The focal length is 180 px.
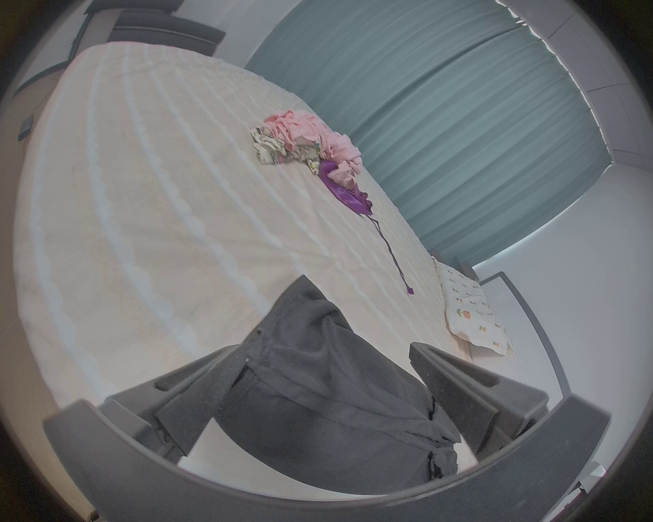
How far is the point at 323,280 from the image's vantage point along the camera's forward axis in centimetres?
26.2

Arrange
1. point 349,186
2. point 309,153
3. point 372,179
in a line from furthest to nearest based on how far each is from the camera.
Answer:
1. point 372,179
2. point 349,186
3. point 309,153

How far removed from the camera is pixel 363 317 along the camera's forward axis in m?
0.287

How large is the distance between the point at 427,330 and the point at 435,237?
1.306 m

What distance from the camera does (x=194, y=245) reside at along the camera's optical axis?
0.490 feet

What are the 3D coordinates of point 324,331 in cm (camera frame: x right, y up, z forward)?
(-0.3, -8.3, 19.8)

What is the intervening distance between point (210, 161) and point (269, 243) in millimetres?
161

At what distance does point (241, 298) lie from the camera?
0.536 ft

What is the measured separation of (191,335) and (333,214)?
0.350m

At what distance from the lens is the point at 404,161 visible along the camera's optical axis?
1298mm

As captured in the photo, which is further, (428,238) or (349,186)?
(428,238)

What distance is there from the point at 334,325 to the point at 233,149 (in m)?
0.336

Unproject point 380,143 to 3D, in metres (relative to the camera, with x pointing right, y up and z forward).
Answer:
(0.457, 1.006, 1.301)

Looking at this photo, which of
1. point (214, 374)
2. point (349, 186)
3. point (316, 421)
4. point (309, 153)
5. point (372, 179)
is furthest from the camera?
point (372, 179)

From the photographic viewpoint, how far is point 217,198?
196mm

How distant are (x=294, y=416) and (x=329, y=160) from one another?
1.749ft

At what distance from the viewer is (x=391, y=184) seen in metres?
1.426

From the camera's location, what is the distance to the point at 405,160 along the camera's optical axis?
4.217 feet

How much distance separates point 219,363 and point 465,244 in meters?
1.895

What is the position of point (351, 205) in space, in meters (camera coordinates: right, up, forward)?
(0.071, 0.159, 0.487)

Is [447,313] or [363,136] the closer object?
[447,313]

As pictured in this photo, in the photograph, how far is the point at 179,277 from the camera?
128 mm

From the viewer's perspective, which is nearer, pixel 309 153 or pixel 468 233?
pixel 309 153
